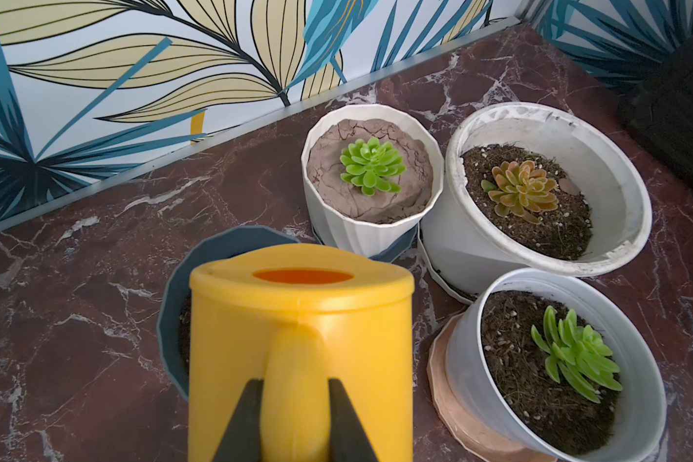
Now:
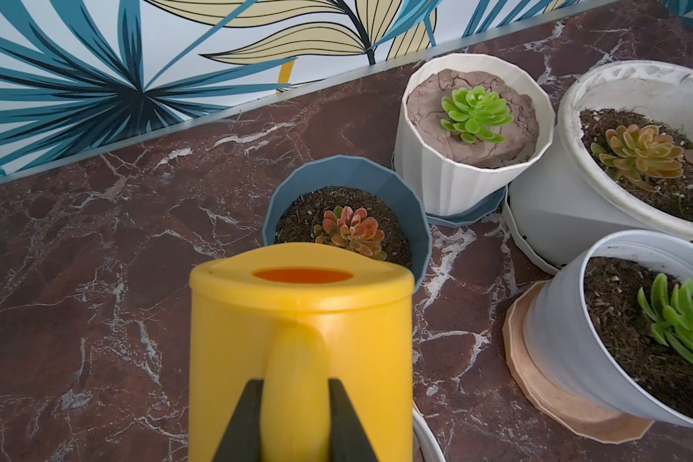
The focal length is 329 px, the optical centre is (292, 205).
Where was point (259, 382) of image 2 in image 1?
on the gripper
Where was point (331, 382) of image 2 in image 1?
on the gripper
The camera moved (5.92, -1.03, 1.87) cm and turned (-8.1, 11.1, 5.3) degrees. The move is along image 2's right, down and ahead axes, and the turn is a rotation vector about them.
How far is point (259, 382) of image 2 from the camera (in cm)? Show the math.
In image 1: it moves with the camera, so can't triangulate
Depth ≈ 8.9 cm
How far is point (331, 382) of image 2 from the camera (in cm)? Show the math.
In image 1: it moves with the camera, so can't triangulate
Depth ≈ 8.8 cm
